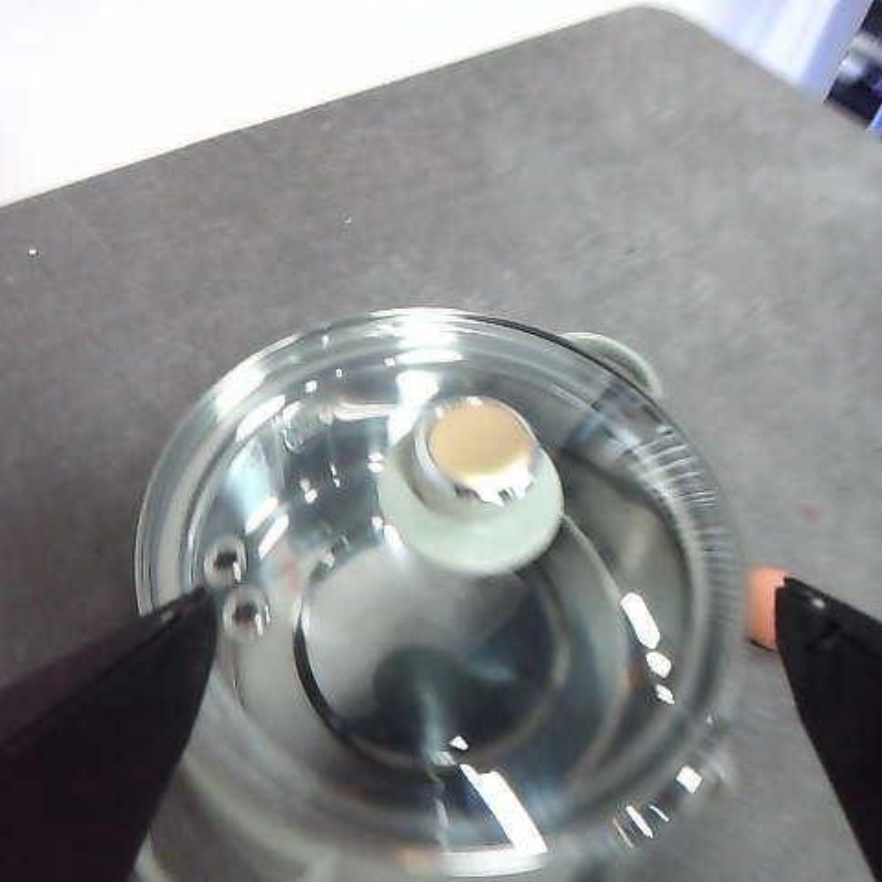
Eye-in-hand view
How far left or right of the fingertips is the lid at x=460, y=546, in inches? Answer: 0.5 in left
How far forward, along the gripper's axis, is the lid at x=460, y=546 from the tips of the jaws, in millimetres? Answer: 146 mm
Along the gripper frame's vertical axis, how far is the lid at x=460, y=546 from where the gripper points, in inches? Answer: 2.6 in down
